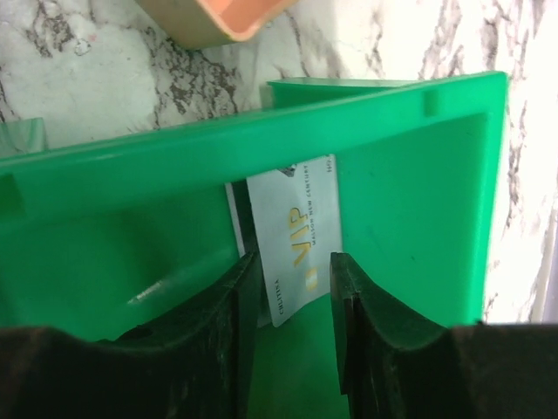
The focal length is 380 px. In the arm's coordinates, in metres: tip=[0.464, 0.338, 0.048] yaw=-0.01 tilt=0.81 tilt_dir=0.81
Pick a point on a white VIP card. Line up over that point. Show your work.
White VIP card: pixel (294, 240)
Going straight down, the gripper lands at: (269, 241)
Offset right in the picture ≈ 0.013 m
Offset up in the picture ≈ -0.003 m
Picture right, in the arm's axes = (cos(yaw), sin(yaw)) = (cos(-0.01), sin(-0.01)) = (1.000, -0.010)
Picture up, in the arm's axes = (-sin(yaw), cos(yaw)) = (0.010, 1.000)
Move = offset right * picture right + offset up * picture up = 0.013 * (1.000, -0.010) + (-0.003) * (0.010, 1.000) = (0.013, -0.003) m
Target = tip + move = (0.464, 0.338) + (0.013, -0.003) = (0.477, 0.335) m
Distance to move = sqrt(0.013^2 + (-0.003)^2) = 0.013 m
Lined up before the move (within 0.02 m)? 0.013 < 0.02, so yes
